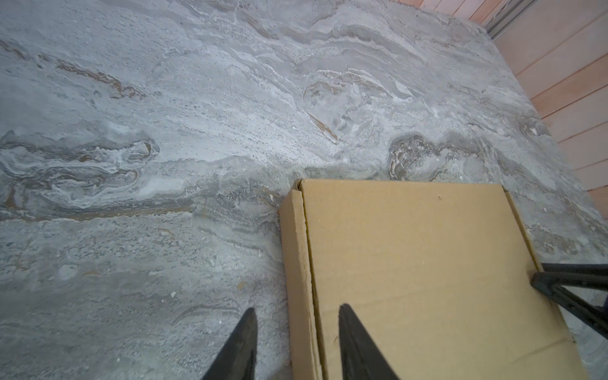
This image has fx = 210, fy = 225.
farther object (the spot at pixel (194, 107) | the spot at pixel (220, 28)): The spot at pixel (220, 28)
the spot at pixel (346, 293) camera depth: 15.7 centimeters
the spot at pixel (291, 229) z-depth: 17.8 centimeters
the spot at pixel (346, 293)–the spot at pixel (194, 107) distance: 21.9 centimeters
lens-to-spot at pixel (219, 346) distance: 16.4 centimeters
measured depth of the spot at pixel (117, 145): 18.6 centimeters
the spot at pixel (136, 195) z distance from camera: 17.9 centimeters
